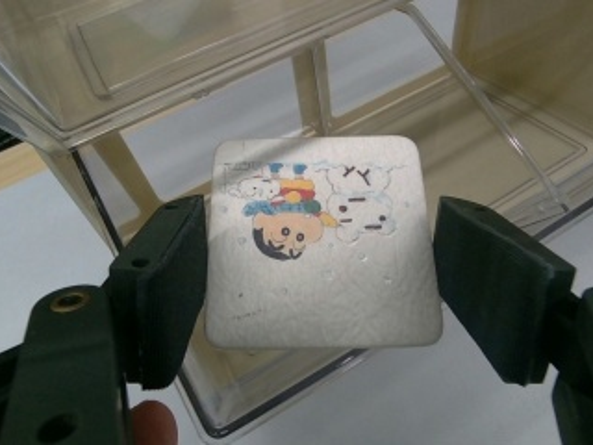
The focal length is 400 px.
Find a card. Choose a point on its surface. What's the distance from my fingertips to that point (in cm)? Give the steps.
Where the fingertips would meet: pixel (328, 229), depth ≈ 11.2 cm
Card: pixel (323, 280), depth ≈ 9.0 cm
Forward = object depth − fingertip depth = 9.0 − 11.2 = -2.2 cm
Right of the fingertips ≈ -0.3 cm
Down from the fingertips ≈ 1.1 cm
Total distance = √(forward² + right² + down²) = √((-2.2)² + (-0.3)² + 1.1²) = 2.5 cm
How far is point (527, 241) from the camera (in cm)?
7.4
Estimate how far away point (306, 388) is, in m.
0.108
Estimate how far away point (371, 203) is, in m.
0.094
